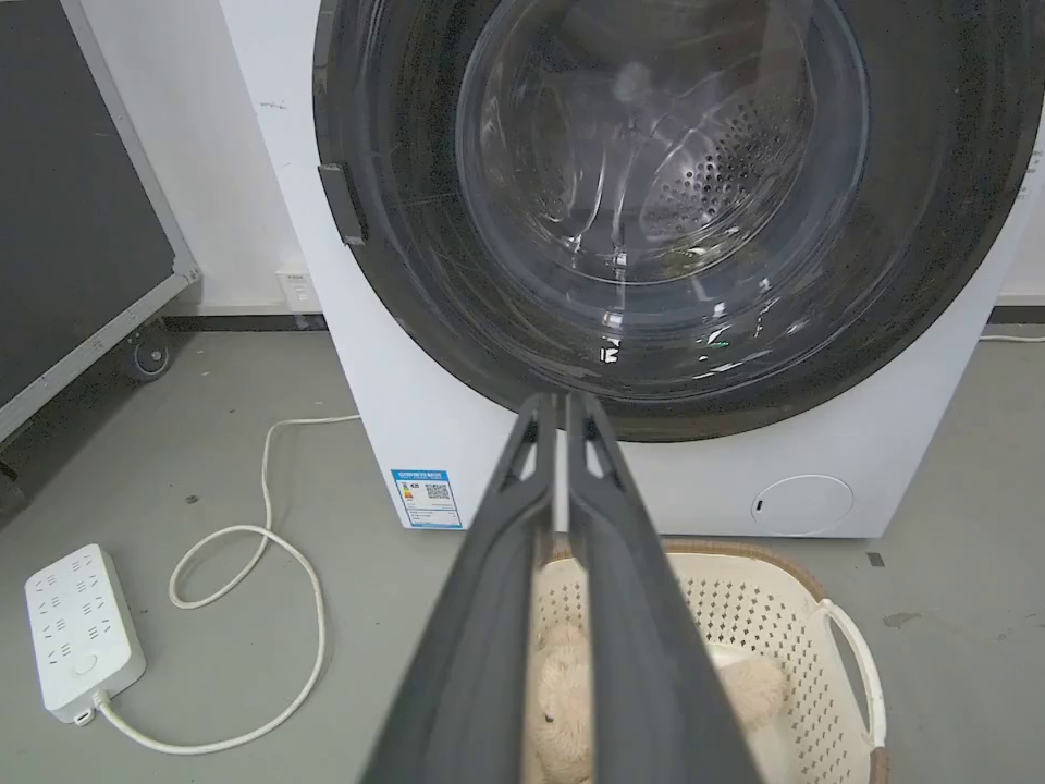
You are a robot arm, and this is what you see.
Between the washing machine at (x=664, y=205) and the white power strip at (x=88, y=654), the greater distance from the camera belongs to the white power strip.
The blue sticker at (x=422, y=486) is at a depth of 634 mm.
To grasp the white power strip at (x=88, y=654), the gripper must open about 108 mm.
distance from the washing machine at (x=664, y=205) to the blue sticker at (x=422, y=486) is roughly 417 mm
